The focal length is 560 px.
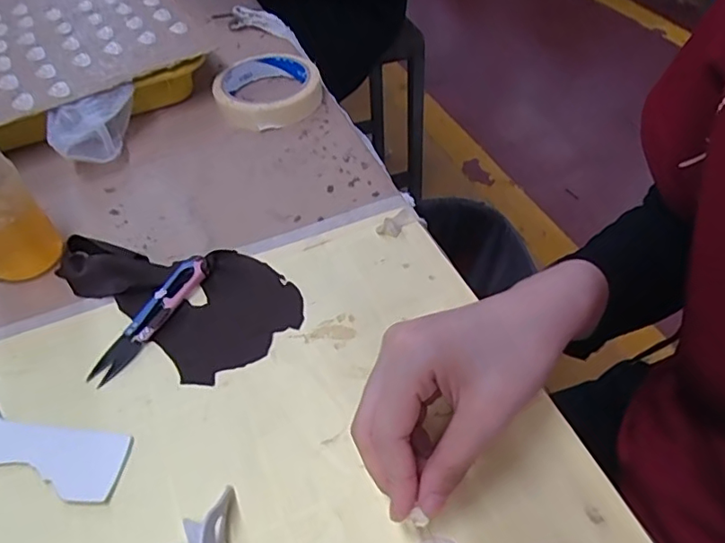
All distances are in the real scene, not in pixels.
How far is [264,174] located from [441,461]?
0.285 meters

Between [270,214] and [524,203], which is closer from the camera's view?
[270,214]

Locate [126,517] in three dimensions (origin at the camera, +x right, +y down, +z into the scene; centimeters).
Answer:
(-11.8, 12.3, 28.5)

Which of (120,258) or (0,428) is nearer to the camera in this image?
(0,428)

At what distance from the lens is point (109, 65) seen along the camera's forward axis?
49.2 centimetres

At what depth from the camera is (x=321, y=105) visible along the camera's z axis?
1.690ft

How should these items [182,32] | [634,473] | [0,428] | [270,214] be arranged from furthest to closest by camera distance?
[182,32], [270,214], [634,473], [0,428]

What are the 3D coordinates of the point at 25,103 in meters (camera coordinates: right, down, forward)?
(-0.273, -0.136, 0.465)

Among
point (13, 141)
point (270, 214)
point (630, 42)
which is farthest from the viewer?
point (630, 42)

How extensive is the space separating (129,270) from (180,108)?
215 mm

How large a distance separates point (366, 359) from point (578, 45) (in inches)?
85.48

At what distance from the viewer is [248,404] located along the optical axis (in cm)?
32.3

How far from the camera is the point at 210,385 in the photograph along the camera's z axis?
33.1 centimetres

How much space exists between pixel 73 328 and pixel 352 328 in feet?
0.592

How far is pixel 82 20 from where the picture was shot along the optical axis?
558 millimetres

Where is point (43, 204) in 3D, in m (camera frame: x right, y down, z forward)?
(-0.250, -0.053, 0.450)

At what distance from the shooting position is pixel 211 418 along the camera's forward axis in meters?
0.319

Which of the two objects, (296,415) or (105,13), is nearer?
(296,415)

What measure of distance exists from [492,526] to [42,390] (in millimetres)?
266

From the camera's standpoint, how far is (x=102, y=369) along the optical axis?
0.345 m

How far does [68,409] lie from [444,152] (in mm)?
1412

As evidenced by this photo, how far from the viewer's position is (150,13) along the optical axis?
0.557 metres

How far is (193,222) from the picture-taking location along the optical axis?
1.389 ft
